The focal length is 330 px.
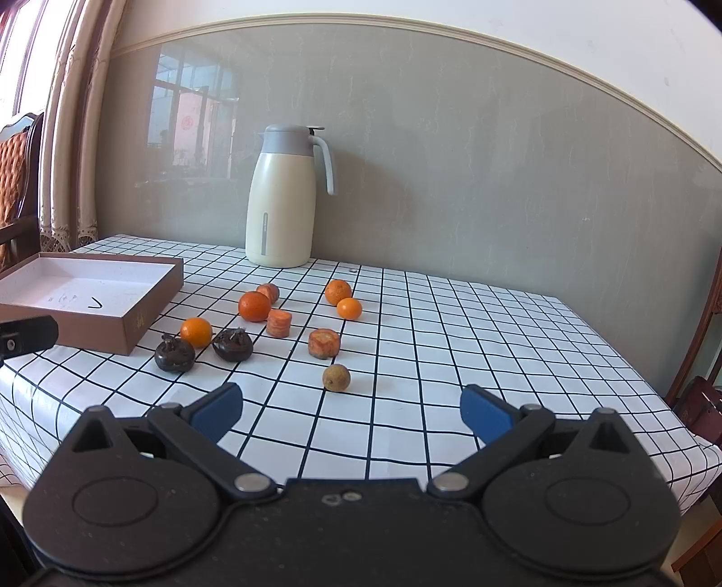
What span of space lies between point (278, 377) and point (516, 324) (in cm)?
41.0

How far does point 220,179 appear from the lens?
0.706 metres

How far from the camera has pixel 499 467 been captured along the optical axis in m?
0.061

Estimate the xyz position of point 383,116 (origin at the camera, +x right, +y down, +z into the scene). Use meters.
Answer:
(0.064, -0.400, 0.627)

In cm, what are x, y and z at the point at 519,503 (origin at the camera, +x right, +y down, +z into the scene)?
(3.0, 3.5, 4.7)

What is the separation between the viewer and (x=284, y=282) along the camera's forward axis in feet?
1.892

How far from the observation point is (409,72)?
0.583 m

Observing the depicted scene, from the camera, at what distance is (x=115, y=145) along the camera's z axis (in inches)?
26.83

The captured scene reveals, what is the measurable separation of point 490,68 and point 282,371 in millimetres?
731

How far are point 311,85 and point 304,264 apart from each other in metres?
0.399

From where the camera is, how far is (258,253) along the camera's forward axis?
2.045ft

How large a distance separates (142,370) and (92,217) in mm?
735

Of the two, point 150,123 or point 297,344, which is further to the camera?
point 150,123

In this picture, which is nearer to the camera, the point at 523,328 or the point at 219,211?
the point at 523,328

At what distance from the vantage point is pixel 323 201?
0.705 m

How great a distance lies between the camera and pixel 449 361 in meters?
0.397

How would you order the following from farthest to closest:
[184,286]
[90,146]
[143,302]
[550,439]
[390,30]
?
[90,146] > [390,30] > [184,286] > [143,302] > [550,439]

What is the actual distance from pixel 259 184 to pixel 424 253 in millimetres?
377

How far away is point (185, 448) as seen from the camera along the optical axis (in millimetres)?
65

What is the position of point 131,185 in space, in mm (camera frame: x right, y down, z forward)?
(-599, -329, 721)

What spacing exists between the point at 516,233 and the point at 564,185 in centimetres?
17.6

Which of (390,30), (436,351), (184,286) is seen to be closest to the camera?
(436,351)

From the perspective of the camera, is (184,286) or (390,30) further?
(390,30)
